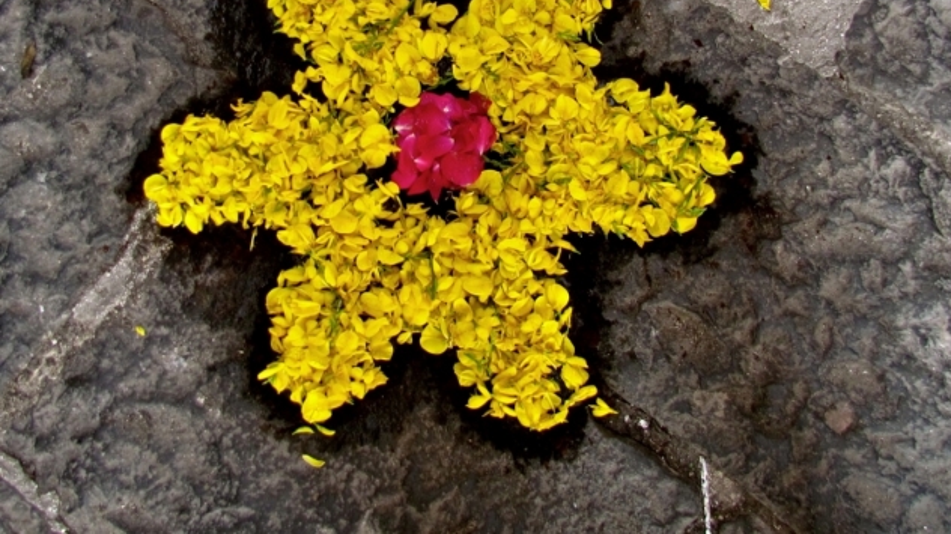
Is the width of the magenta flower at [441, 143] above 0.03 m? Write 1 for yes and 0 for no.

1

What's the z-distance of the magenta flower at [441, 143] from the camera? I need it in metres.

approximately 0.766 m

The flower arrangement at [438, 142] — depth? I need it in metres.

approximately 0.767 m

